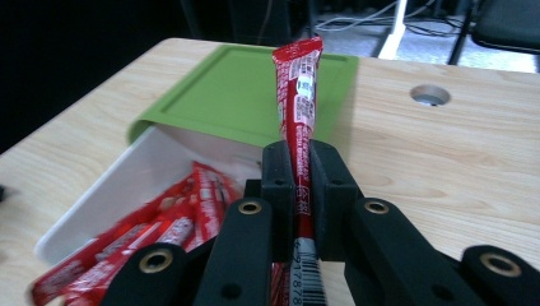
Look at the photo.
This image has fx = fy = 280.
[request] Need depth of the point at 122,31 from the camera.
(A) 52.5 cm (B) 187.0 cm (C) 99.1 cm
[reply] C
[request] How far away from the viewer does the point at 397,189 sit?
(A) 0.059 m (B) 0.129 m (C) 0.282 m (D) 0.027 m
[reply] C
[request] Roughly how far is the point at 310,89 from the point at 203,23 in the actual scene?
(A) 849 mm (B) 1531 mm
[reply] B
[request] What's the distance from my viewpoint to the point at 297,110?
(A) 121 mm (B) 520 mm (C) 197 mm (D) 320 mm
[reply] A
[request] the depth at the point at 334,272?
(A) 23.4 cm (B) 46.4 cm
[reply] A
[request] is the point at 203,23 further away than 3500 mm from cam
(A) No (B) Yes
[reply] A
